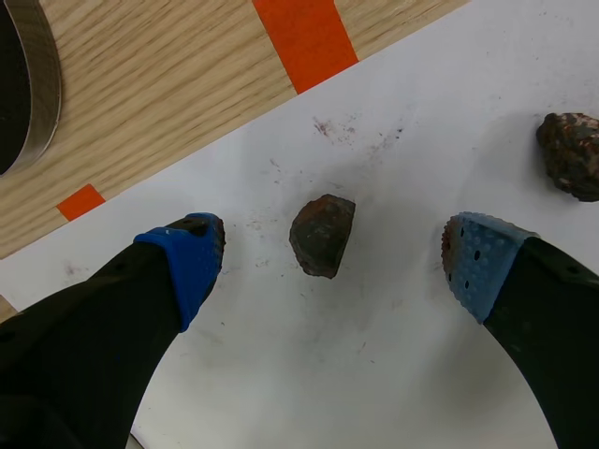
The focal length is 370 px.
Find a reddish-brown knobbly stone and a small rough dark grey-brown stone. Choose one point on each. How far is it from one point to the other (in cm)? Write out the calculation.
Reddish-brown knobbly stone: pixel (571, 154), depth: about 9.3 cm
Small rough dark grey-brown stone: pixel (322, 236), depth: about 11.3 cm
Offset across the image: about 6.6 cm
Depth offset = 11.3 - 9.3 = 2.0 cm
Straight-line distance = sqrt(offset across the image^2 + depth offset^2) = sqrt(6.6^2 + 2.0^2) = 6.9 cm
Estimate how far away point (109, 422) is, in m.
0.08
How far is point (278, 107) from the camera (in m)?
0.11
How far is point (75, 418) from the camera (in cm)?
6.7
